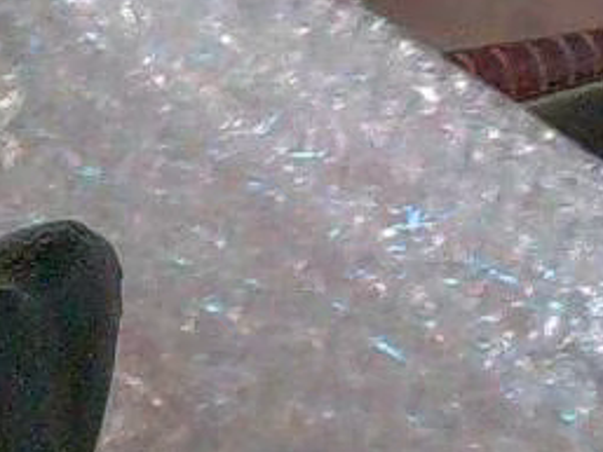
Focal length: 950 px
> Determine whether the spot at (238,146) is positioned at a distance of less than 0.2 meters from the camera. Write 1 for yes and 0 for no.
1
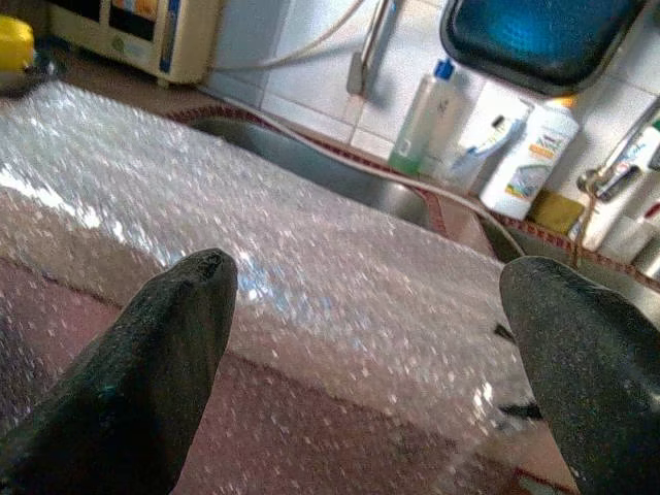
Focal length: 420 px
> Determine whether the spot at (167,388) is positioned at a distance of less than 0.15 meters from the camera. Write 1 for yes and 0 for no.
1
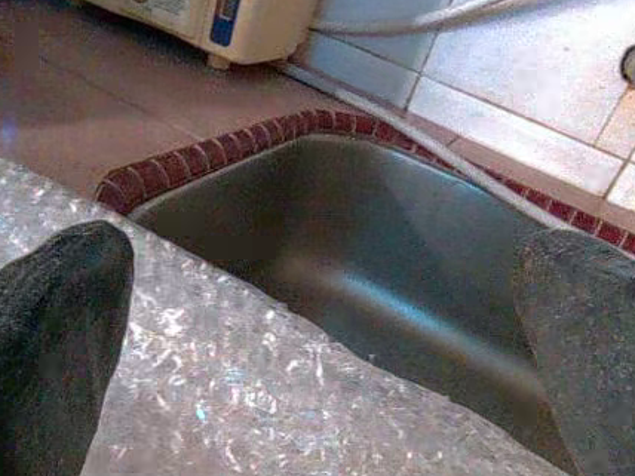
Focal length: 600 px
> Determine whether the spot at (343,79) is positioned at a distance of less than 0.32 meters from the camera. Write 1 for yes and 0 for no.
0
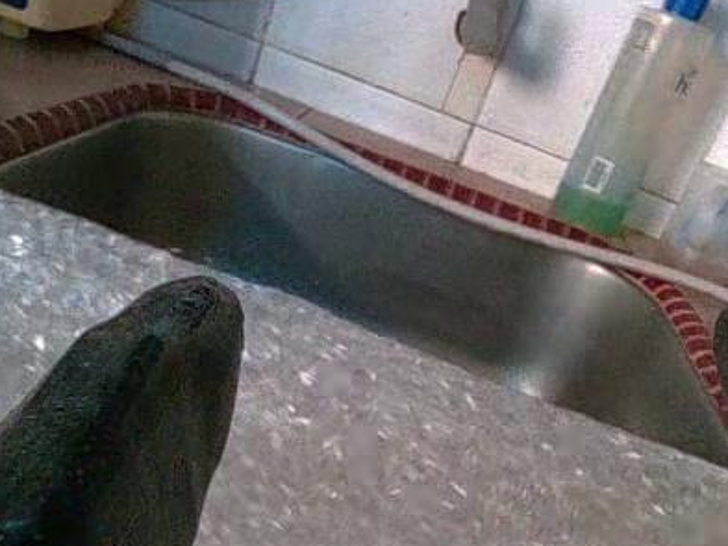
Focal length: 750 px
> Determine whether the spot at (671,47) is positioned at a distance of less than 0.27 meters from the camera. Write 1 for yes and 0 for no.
0
